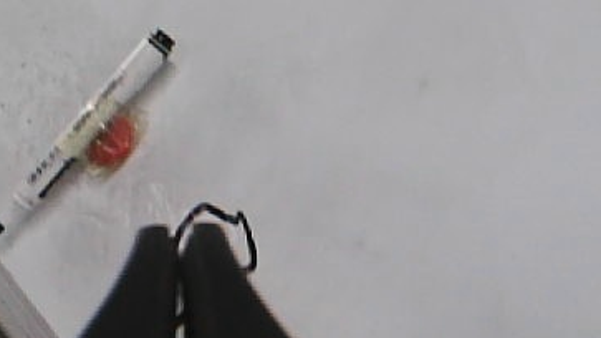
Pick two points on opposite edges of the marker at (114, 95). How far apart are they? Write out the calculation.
Actual size ≈ 12.5 cm
Edge pixels: (17, 203), (168, 36)
Apparent size = √((168 − 17)² + (203 − 36)²) = 225 px
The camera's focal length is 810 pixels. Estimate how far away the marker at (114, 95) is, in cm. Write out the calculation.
Distance = focal length × actual size / apparent size = 810 × 12.5 / 225 = 45.0 cm
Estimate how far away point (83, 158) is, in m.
0.44
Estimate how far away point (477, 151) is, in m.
0.34
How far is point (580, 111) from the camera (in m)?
0.33
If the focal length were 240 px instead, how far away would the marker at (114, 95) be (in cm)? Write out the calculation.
Distance = focal length × actual size / apparent size = 240 × 12.5 / 225 = 13.3 cm
